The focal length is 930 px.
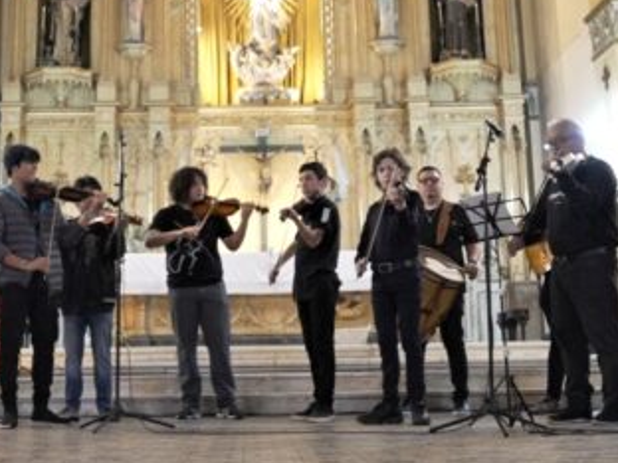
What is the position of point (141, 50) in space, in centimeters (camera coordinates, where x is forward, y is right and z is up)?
(1260, -215, 238)

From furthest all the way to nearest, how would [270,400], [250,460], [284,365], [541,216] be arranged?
1. [284,365]
2. [270,400]
3. [541,216]
4. [250,460]

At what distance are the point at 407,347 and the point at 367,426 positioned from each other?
420 mm

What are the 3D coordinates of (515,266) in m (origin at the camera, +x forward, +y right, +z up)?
(11.50, 2.62, -0.44)

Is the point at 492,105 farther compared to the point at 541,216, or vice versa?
the point at 492,105

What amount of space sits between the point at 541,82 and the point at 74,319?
876cm

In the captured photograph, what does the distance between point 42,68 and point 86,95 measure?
621 millimetres

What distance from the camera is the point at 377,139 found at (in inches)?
481

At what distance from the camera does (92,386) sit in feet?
22.8

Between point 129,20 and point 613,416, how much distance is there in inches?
399

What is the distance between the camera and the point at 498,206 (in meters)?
4.53

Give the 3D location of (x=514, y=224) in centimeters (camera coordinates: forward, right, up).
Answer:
(474, 107, 4)

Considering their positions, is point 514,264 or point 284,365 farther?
point 514,264

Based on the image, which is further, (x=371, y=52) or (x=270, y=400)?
(x=371, y=52)

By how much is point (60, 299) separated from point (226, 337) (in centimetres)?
93

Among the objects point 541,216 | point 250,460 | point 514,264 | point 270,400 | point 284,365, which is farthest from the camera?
point 514,264

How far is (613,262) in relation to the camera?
3.95 m

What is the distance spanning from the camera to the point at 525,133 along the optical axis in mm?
12134

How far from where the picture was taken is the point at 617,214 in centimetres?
401

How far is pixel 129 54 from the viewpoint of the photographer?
12.6m

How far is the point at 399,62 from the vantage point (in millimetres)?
12589

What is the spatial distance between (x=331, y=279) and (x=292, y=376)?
1.40 m

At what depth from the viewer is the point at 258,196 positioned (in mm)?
12381
